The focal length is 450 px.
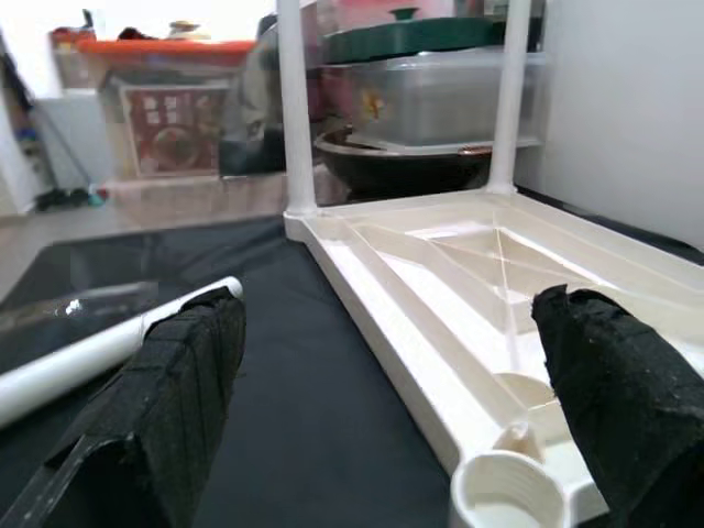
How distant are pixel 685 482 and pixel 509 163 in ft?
2.358

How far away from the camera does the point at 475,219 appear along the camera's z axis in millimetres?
661

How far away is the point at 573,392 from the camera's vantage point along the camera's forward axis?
0.086 m

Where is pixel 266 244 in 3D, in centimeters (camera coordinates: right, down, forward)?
(-12.3, -2.3, 64.4)

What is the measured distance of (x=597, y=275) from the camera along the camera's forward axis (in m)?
0.485

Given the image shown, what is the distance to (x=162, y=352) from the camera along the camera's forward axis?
0.072 m

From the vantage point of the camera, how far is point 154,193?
0.977 meters

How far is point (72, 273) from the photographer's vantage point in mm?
576

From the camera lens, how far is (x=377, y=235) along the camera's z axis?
1.907ft

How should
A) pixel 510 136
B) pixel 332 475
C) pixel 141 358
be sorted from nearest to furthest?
pixel 141 358, pixel 332 475, pixel 510 136

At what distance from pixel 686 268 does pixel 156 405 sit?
548 mm

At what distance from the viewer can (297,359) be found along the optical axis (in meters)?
0.395

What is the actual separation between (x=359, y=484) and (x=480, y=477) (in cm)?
7.8

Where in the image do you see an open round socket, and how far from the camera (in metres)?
(498, 498), 0.234 metres

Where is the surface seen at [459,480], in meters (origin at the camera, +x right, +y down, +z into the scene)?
(0.056, 0.115, 0.235)

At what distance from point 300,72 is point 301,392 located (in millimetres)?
427

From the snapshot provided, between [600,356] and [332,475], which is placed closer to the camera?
[600,356]

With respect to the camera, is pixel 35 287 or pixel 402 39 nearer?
pixel 35 287
